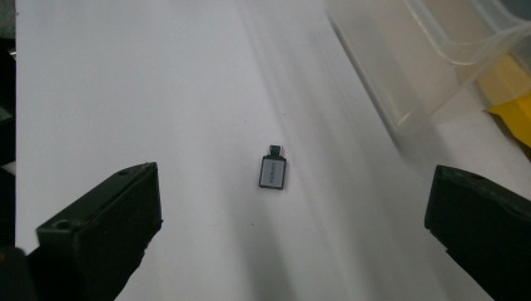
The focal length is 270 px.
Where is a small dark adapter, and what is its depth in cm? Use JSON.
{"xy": [272, 171], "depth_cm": 16.2}
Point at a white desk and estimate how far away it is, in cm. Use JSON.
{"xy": [125, 94], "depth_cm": 18.8}
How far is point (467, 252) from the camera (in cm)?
7.6
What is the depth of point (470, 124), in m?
0.18
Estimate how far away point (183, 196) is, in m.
0.16
